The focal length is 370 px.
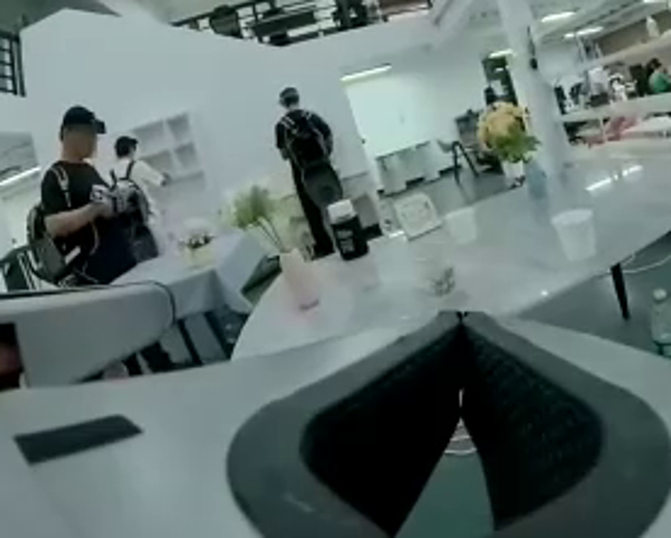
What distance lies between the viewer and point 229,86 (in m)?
3.791

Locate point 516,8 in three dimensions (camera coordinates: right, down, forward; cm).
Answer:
(166.7, -249.7, 265.4)

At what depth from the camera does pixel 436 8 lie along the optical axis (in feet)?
14.365

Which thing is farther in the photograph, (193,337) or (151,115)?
(151,115)

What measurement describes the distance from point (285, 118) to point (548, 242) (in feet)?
10.734

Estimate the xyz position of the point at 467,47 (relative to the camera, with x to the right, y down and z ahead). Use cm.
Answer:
(204.6, -359.6, 502.2)

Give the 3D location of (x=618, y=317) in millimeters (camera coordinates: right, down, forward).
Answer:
(1198, 305, 1366)

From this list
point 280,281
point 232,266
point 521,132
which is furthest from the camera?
point 232,266

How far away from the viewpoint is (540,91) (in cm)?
284.8

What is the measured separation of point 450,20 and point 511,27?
6.236ft

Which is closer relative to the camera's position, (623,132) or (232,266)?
(232,266)

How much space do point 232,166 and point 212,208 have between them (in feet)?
1.581

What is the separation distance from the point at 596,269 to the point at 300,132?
10.642 feet

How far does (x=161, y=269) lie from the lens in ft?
5.860

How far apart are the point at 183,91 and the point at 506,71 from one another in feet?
15.237

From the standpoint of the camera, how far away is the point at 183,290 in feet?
5.159

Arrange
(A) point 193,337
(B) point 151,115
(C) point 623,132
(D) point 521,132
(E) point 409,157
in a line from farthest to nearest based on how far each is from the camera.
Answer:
(E) point 409,157 → (B) point 151,115 → (C) point 623,132 → (A) point 193,337 → (D) point 521,132

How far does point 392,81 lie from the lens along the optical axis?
532.6 cm

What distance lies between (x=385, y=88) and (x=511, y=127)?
5119 mm

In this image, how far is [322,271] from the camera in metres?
1.075

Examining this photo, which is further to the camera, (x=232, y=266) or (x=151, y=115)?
(x=151, y=115)

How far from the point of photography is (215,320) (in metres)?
1.813

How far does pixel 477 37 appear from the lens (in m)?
4.958
